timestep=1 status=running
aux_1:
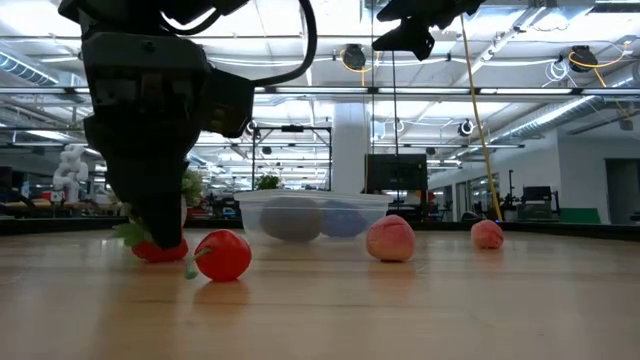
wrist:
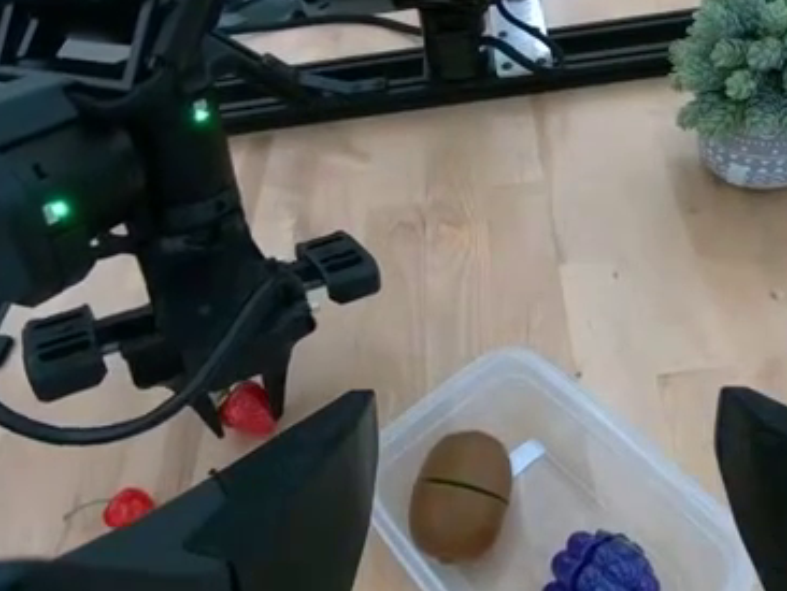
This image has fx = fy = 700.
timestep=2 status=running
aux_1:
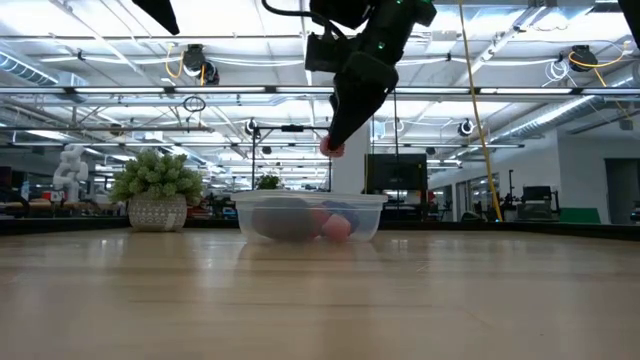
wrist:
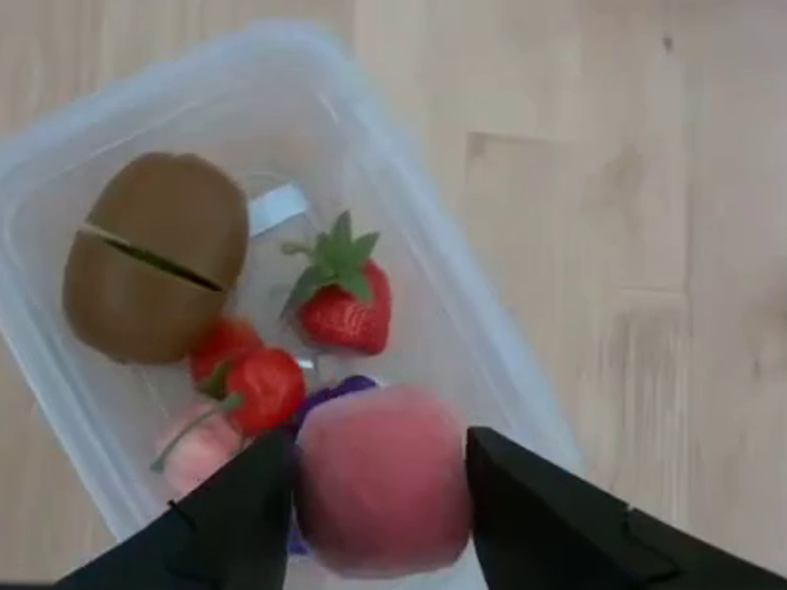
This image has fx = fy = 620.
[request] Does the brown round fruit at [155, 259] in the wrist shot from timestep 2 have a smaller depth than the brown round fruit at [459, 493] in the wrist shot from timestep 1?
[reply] yes
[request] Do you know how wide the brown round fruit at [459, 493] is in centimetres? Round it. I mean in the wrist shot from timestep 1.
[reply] 5 centimeters
